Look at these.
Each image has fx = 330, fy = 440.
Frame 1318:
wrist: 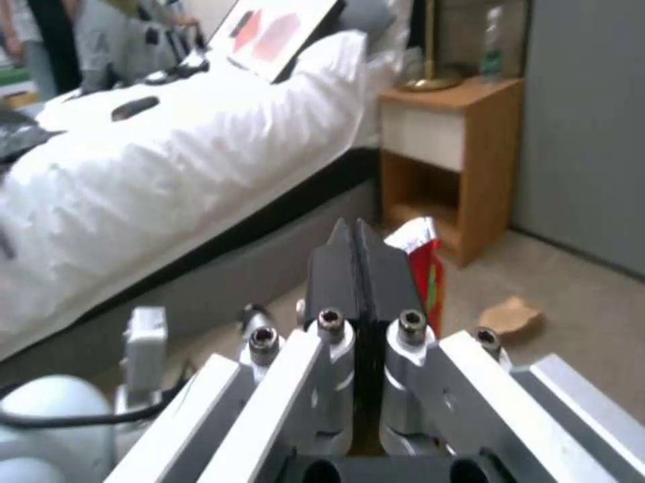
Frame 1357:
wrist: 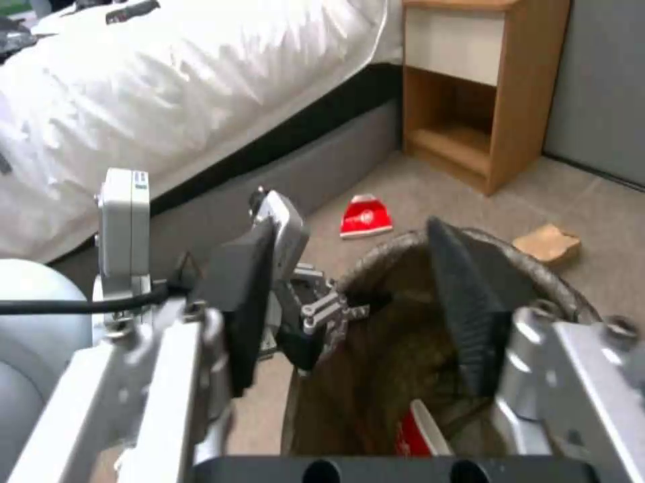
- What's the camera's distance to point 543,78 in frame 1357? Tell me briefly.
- The depth of point 543,78 in frame 1357 is 40.6 inches.
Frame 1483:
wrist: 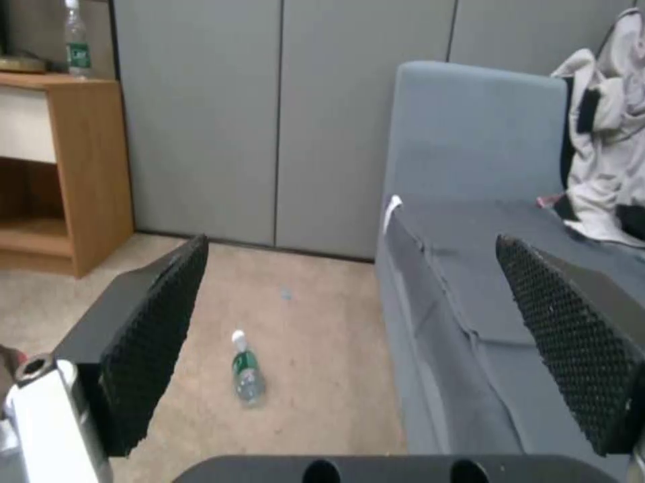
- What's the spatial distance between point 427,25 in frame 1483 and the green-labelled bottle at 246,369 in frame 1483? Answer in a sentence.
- Going straight from point 427,25 in frame 1483 to the green-labelled bottle at 246,369 in frame 1483 covers 37.5 inches.
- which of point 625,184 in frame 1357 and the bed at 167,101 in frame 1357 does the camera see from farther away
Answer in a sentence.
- In terms of distance to the camera, between point 625,184 in frame 1357 and the bed at 167,101 in frame 1357 the larger belongs to point 625,184 in frame 1357.
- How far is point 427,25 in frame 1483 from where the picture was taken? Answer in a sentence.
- The distance from the camera to point 427,25 in frame 1483 is 41.3 inches.
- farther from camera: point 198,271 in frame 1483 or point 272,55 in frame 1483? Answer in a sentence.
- Between point 198,271 in frame 1483 and point 272,55 in frame 1483, the greater distance from the camera belongs to point 272,55 in frame 1483.
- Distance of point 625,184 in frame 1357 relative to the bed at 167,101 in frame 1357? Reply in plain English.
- Straight-line distance, the bed at 167,101 in frame 1357 to point 625,184 in frame 1357: 52.8 inches.
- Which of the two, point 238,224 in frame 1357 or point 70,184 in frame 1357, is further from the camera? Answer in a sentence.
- Given point 238,224 in frame 1357 and point 70,184 in frame 1357, the farther one from the lens is point 238,224 in frame 1357.
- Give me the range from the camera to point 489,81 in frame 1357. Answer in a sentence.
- From the lens, point 489,81 in frame 1357 is about 37.4 inches away.
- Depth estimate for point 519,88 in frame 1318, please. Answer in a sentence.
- From the lens, point 519,88 in frame 1318 is about 43.3 inches away.
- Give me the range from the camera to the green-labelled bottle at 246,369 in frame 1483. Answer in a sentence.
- The distance between the lens and the green-labelled bottle at 246,369 in frame 1483 is 29.2 inches.
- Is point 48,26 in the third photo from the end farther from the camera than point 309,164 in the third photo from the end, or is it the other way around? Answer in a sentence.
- Of point 48,26 in the third photo from the end and point 309,164 in the third photo from the end, the camera is farther from point 48,26 in the third photo from the end.
